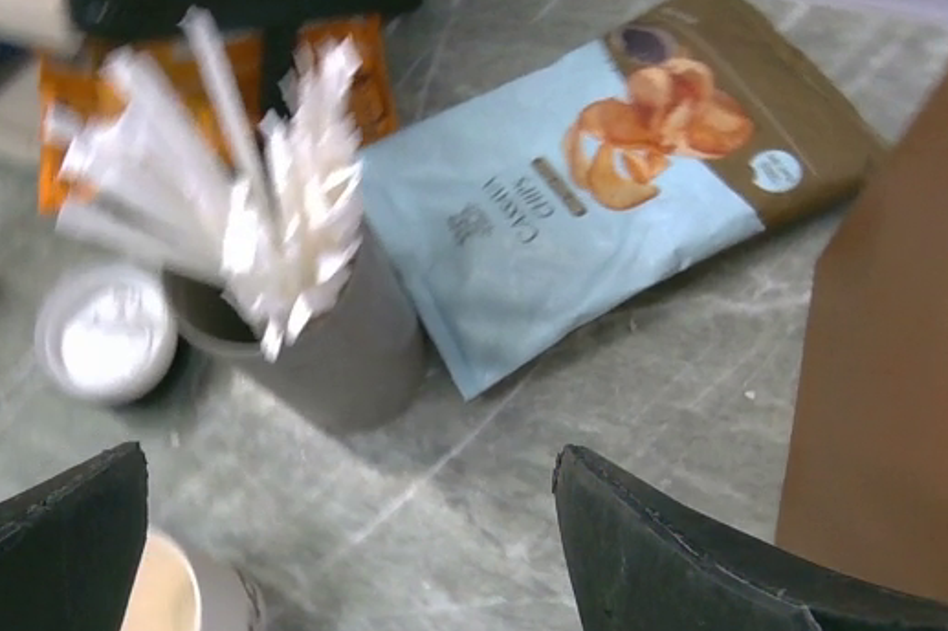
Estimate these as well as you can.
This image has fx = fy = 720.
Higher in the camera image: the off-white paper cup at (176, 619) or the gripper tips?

the gripper tips

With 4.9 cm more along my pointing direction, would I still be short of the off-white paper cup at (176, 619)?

yep

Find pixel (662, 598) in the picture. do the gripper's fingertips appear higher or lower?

higher

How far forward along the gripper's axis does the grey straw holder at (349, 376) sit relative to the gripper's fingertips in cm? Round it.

16

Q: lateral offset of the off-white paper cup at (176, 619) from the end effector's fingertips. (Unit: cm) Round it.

left by 12

